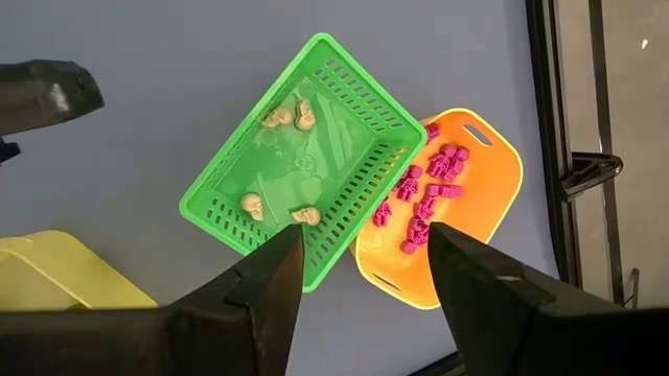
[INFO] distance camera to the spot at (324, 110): 0.287 meters.
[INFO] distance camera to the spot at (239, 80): 0.265 meters.
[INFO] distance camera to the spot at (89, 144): 0.242 meters.
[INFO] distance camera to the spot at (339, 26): 0.281 meters.
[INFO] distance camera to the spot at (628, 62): 1.307 meters.
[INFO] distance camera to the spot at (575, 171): 0.363 meters.
